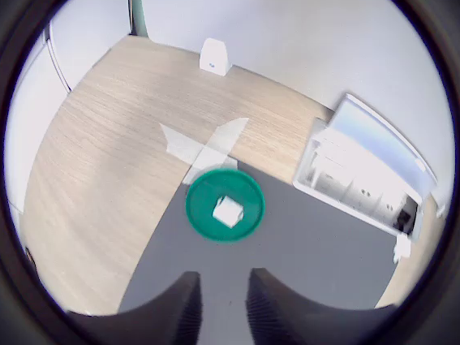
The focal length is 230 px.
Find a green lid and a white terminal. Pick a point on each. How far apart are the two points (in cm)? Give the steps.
Green lid: at (201, 219), depth ≈ 24.3 cm
White terminal: at (228, 212), depth ≈ 23.9 cm
Difference in the image plane ≈ 3.1 cm
Depth difference = 24.3 − 23.9 = 0.4 cm
Straight-line distance = √(difference in the image plane² + depth difference²) = √(3.1² + 0.4²) = 3.1 cm
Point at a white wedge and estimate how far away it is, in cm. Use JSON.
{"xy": [213, 57], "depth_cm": 30.4}
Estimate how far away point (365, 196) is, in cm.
27.6
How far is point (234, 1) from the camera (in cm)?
20.4
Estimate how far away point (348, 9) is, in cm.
13.5
